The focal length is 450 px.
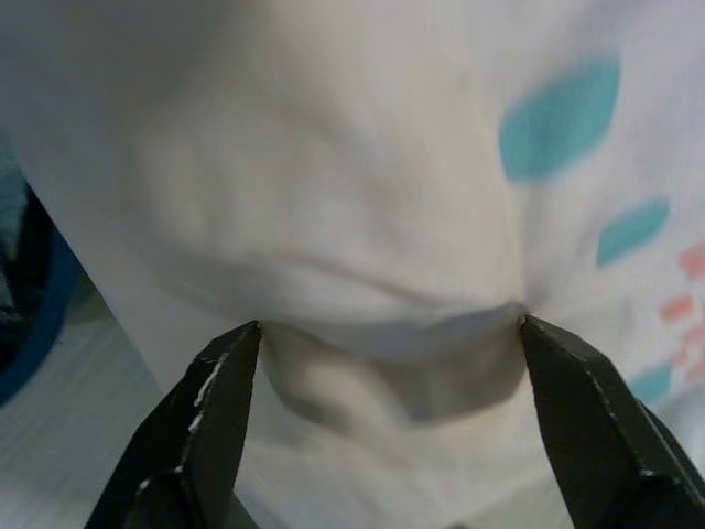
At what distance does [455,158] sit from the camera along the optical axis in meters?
0.076

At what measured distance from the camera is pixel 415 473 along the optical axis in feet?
0.411

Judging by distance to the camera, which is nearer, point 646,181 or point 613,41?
point 613,41

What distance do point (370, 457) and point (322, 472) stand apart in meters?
0.015

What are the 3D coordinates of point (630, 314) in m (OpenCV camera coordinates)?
(0.077, 0.014, 0.124)

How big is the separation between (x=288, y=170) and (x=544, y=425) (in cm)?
7.4

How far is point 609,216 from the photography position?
0.341 feet

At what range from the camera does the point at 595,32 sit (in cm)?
7.9

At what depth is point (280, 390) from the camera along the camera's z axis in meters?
0.114

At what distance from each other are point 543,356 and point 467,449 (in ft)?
0.149

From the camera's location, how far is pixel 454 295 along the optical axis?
0.090 meters

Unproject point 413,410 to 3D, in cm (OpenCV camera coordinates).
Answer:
(1.5, 3.7, 11.4)

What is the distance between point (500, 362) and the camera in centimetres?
10.8

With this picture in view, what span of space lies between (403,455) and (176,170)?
0.304 feet

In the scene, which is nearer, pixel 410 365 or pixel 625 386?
pixel 625 386

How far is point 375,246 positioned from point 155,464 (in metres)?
0.049

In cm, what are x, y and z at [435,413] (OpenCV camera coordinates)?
(2.1, 3.8, 11.6)

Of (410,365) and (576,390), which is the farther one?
(410,365)

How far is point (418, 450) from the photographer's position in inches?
4.78

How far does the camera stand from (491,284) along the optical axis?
0.094 meters

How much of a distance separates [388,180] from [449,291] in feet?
0.092
